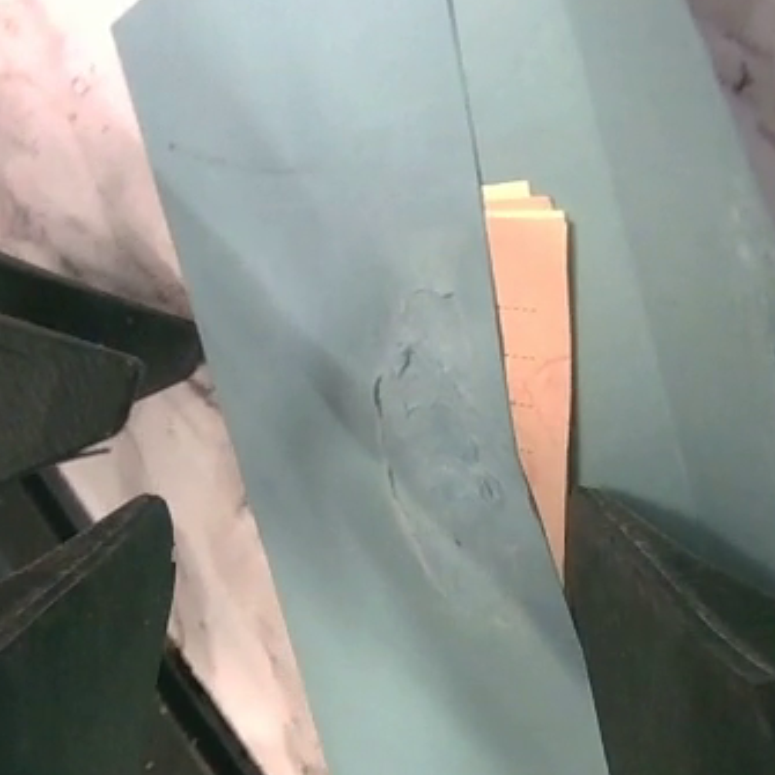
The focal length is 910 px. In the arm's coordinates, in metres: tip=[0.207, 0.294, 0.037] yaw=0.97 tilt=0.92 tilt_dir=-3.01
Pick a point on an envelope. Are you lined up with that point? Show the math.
Envelope: at (431, 19)
Spot straight below the gripper: (463, 475)
Offset right in the image ≈ -0.004 m
Offset up in the image ≈ 0.080 m
Image right, in the arm's axes = (cos(yaw), sin(yaw)) = (cos(0.97), sin(0.97)) = (0.565, 0.825)
Image up, in the arm's axes = (-sin(yaw), cos(yaw)) = (-0.825, 0.565)
Move = offset right × image right + offset up × image up = -0.004 × (0.565, 0.825) + 0.080 × (-0.825, 0.565) = (-0.068, 0.042) m
New position = tip + move = (0.207, 0.294) + (-0.068, 0.042) = (0.139, 0.336) m
Distance to move = √((-0.068)² + 0.042²) = 0.080 m
Lined up (within 0.02 m)? 0.080 ≥ 0.02, so no
